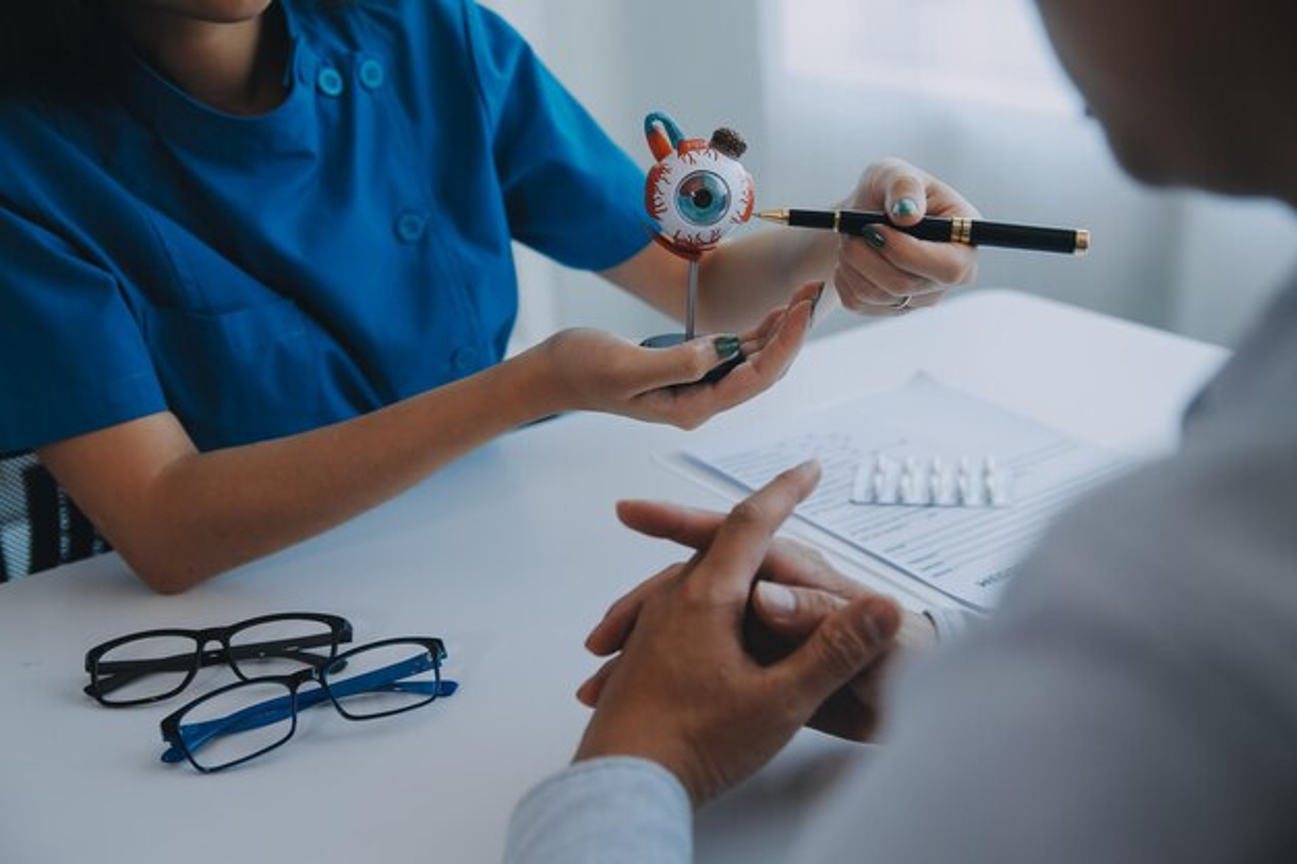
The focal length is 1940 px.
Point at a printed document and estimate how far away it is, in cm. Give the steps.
Location: (925, 429)
Opposite edges: (688, 450), (1115, 475)
Size in the image = √((1115 - 688)² + (475 - 450)²) = 428 px
Real size ≈ 22.3 cm
Distance = focal length · real size / size in the image = 1940 · 22.3 / 428 = 101.1 cm
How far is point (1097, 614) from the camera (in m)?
0.550
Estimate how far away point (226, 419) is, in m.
1.057
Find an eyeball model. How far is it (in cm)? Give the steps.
Location: (695, 187)
Opposite edges: (666, 114), (707, 249)
Size in the image = √((707 - 666)² + (249 - 114)²) = 141 px
Real size ≈ 6.8 cm
Distance = focal length · real size / size in the image = 1940 · 6.8 / 141 = 93.6 cm
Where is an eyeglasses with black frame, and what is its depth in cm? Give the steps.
Location: (291, 695)
Opposite edges: (166, 742), (444, 659)
Size in the image = √((444 - 166)² + (742 - 659)²) = 290 px
Real size ≈ 12.5 cm
Distance = focal length · real size / size in the image = 1940 · 12.5 / 290 = 83.6 cm
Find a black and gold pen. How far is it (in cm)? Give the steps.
Location: (939, 231)
Opposite edges: (757, 214), (1088, 243)
Size in the image = √((1088 - 757)² + (243 - 214)²) = 332 px
Real size ≈ 15.8 cm
Distance = focal length · real size / size in the image = 1940 · 15.8 / 332 = 92.3 cm
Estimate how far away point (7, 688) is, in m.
0.871
